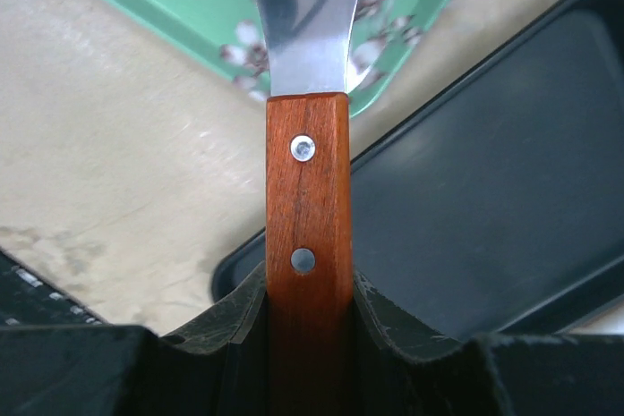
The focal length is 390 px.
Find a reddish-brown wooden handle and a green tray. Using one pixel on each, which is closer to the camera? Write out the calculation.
Reddish-brown wooden handle: at (311, 361), depth: about 10.1 cm
Green tray: at (205, 18), depth: about 23.0 cm
Compare the depths: 10.1 < 23.0
Closer to the camera: reddish-brown wooden handle
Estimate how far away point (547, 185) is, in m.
0.29
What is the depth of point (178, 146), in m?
0.27
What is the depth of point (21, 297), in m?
0.31
